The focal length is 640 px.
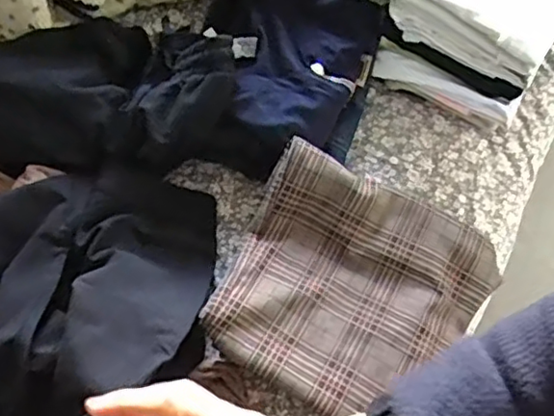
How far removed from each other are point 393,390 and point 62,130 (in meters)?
0.569

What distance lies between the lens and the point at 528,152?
0.917 m

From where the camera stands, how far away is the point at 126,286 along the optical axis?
2.370 ft

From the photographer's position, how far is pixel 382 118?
899mm

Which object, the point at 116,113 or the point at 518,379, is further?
the point at 116,113

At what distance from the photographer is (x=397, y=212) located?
79.1 centimetres

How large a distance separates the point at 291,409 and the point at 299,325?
0.111 meters

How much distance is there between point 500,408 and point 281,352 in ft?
1.314

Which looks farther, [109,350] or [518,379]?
[109,350]

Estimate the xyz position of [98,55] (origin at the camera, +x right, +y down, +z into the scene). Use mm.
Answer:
(-232, -199, 837)

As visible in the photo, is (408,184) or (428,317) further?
(408,184)

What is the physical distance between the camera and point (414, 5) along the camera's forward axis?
0.810 m

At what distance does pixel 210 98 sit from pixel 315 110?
13.7 centimetres

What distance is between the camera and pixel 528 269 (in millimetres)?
1367

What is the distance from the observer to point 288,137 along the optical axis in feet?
2.673

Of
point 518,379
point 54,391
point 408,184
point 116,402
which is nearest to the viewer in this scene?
point 518,379

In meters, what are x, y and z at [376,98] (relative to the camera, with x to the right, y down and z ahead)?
(0.143, -0.157, 0.910)

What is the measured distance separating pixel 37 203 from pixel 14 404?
226 mm

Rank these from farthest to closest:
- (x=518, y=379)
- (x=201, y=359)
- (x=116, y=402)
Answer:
(x=201, y=359) → (x=116, y=402) → (x=518, y=379)

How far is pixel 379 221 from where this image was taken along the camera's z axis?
0.795 m

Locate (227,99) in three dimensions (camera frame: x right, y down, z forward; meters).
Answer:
(-0.062, -0.138, 0.812)

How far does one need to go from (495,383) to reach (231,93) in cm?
56.1

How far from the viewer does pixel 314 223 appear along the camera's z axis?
2.622 ft
